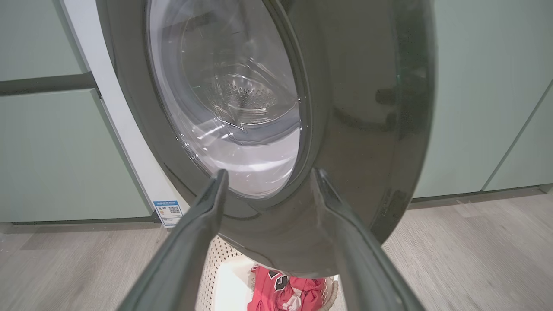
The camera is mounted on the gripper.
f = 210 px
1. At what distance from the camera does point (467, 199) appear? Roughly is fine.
About 31 in
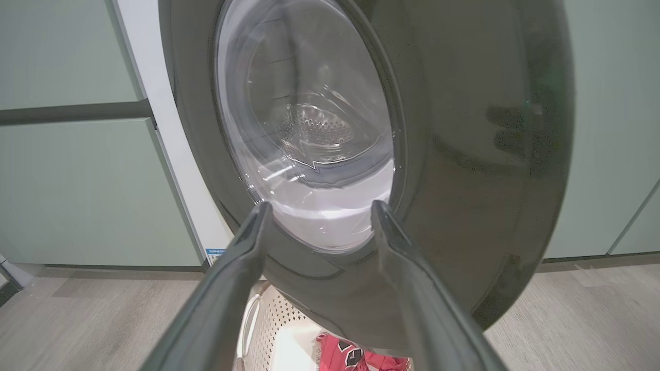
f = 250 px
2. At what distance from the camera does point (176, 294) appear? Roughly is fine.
About 27 in
